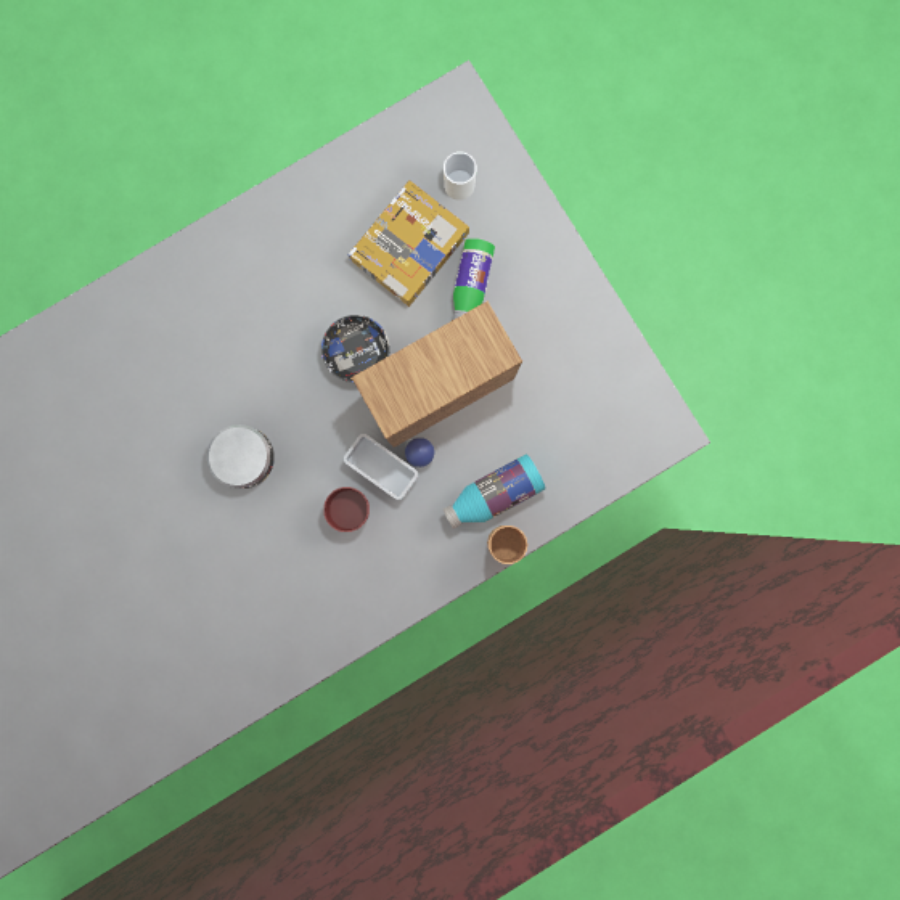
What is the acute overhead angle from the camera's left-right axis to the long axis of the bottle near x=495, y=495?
28 deg
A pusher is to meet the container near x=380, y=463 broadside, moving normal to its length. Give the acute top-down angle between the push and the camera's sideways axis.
54 deg
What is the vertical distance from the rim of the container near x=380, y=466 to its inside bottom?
1 in
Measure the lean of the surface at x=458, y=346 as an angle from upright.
90 deg
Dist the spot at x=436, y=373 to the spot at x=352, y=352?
8 in
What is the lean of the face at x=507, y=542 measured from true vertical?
90 deg
